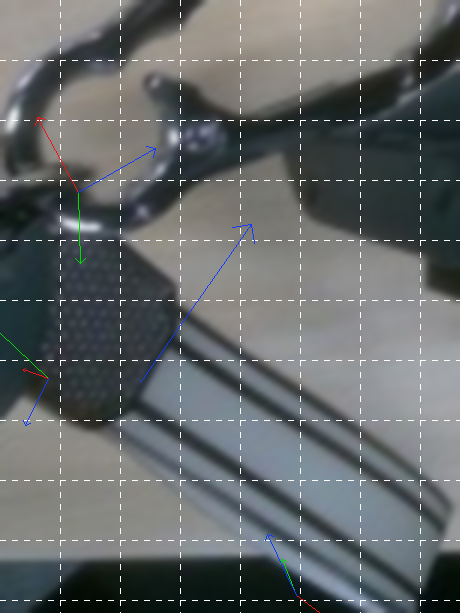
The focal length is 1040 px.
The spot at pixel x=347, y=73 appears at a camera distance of 6.3 inches.
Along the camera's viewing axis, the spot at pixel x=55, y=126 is 7.4 inches out.
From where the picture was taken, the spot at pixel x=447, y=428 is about 7.3 inches away.
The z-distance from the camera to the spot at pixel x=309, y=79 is 6.4 inches.
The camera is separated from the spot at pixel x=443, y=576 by 10.7 inches.
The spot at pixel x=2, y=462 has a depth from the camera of 9.3 inches.
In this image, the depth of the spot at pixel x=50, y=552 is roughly 9.6 inches.
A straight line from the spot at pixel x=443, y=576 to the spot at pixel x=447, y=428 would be 3.8 inches long.
